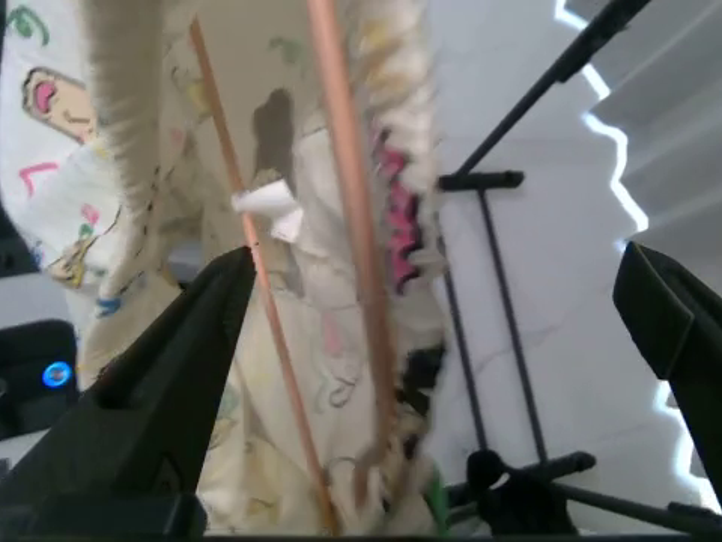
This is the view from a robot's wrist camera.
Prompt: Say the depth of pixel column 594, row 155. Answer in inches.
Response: 53.0 inches

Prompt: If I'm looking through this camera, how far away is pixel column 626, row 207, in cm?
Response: 132.8 centimeters

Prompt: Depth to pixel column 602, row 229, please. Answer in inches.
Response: 50.8 inches

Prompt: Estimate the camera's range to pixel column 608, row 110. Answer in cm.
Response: 137.6 centimeters

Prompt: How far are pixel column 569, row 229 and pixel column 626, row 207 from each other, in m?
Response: 0.219 meters

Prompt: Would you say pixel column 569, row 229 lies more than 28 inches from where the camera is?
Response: yes

